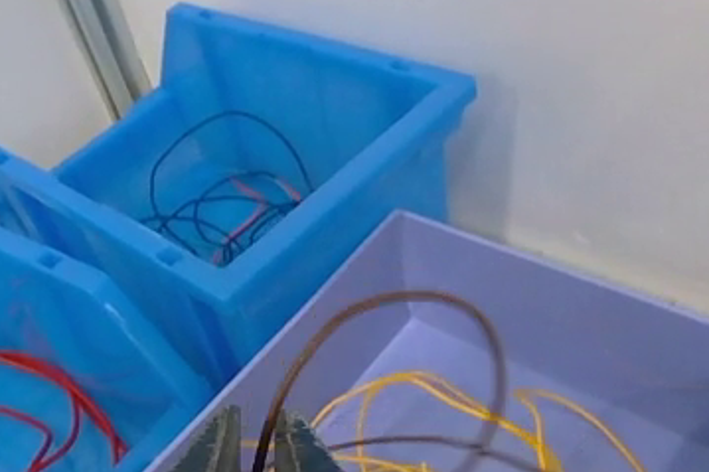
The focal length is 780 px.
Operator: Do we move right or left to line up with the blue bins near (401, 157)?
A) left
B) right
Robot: B)
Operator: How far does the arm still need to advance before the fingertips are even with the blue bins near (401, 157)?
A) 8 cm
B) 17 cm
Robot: B)
